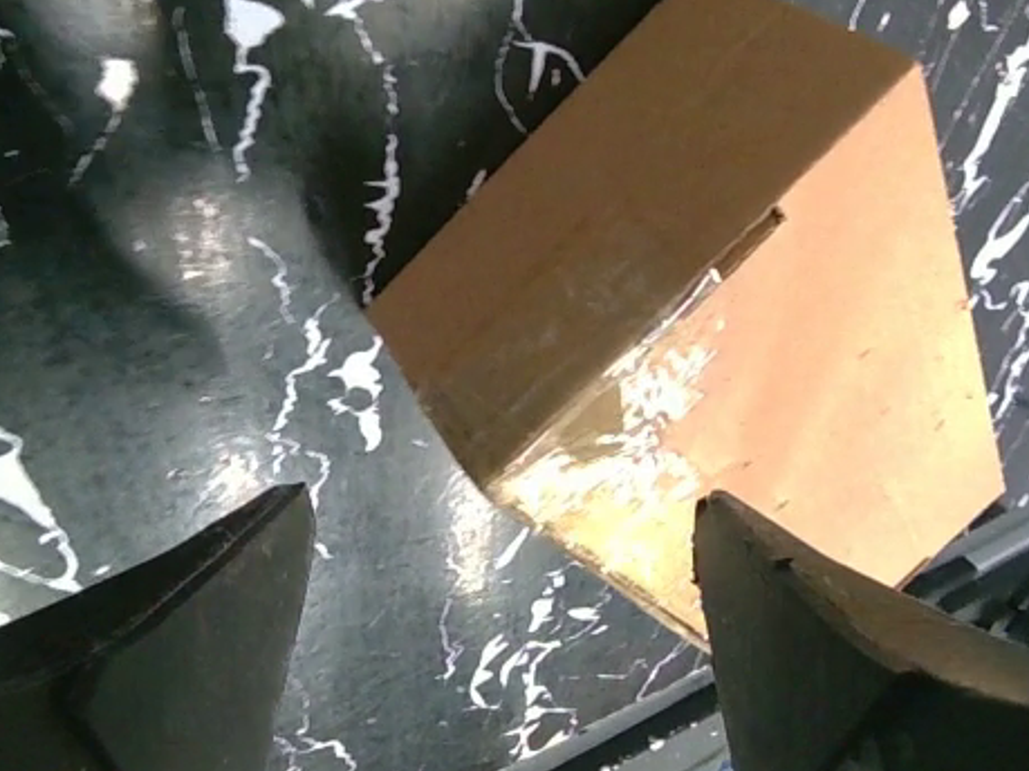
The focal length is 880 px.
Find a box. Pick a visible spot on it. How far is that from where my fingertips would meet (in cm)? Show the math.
Where the fingertips would meet: at (498, 505), depth ≈ 14.9 cm
Box: at (698, 294), depth ≈ 13.3 cm
Ahead = object depth - fingertip depth = 13.3 - 14.9 = -1.6 cm
Right of the fingertips ≈ 3.1 cm
Down from the fingertips ≈ -3.4 cm
Total distance = √(ahead² + right² + down²) = √((-1.6)² + 3.1² + (-3.4)²) = 4.9 cm
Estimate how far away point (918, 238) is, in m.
0.156
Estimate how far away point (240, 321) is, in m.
0.156
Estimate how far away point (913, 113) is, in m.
0.135
